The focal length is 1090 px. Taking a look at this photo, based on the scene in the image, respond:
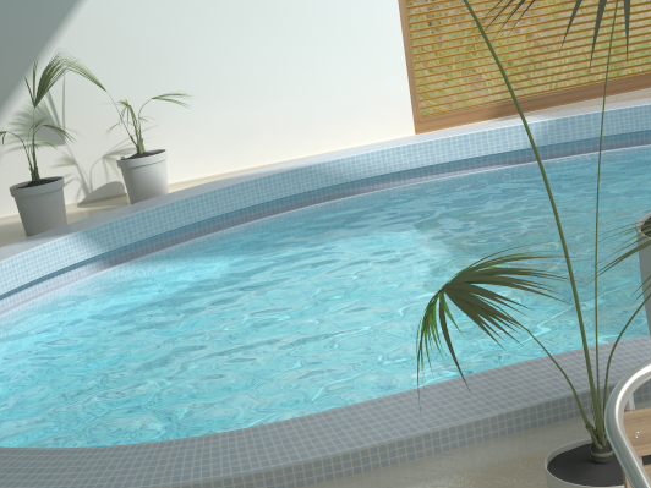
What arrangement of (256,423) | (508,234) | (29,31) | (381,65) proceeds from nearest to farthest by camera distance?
(256,423) → (508,234) → (29,31) → (381,65)

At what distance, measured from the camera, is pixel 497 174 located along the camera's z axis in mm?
8847

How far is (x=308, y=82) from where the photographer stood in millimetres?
9382

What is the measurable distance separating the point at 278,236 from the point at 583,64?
9958 millimetres

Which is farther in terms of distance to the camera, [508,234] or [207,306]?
[508,234]

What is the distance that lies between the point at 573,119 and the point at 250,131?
2652 millimetres

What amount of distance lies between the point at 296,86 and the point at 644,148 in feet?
9.42

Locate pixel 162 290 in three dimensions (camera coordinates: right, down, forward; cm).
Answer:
(-103, 29, 681)

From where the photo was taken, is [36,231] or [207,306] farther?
[36,231]

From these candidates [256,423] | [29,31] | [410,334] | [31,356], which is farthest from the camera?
[29,31]

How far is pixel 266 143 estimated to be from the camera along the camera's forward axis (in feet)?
30.8

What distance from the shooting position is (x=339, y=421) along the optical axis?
343cm

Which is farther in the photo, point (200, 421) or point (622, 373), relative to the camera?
point (200, 421)

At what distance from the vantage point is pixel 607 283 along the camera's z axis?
5584mm

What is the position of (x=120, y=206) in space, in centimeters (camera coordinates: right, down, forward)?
(-165, -31, 865)

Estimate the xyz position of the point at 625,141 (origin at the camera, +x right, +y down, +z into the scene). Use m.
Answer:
(2.43, -0.83, 9.11)

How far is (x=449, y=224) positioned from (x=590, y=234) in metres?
1.09

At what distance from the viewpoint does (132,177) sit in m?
8.54

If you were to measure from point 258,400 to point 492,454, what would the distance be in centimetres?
163

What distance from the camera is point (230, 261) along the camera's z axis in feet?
24.0

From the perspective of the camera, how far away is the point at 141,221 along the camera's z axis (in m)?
7.80

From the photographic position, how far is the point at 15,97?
8.76m

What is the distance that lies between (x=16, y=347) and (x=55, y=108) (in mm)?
3345
